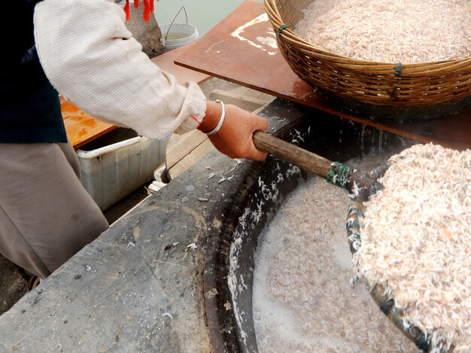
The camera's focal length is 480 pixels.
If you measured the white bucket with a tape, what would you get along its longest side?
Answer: 26 centimetres
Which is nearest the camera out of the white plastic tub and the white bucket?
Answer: The white plastic tub
